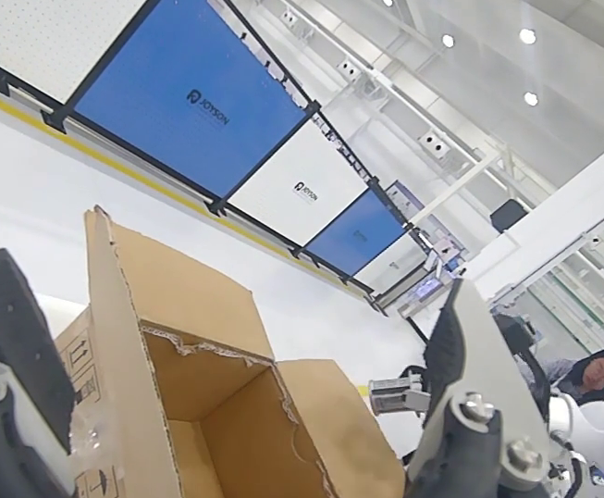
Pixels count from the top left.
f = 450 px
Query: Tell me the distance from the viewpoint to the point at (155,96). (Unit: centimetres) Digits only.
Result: 253.6
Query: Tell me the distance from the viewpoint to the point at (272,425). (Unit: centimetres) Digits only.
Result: 56.7
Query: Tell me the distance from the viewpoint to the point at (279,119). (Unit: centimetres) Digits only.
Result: 322.0
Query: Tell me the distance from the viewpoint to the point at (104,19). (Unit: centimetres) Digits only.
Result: 207.6
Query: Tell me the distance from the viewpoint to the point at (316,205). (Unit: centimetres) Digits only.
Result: 419.6
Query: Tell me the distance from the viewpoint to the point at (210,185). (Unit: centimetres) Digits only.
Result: 331.6
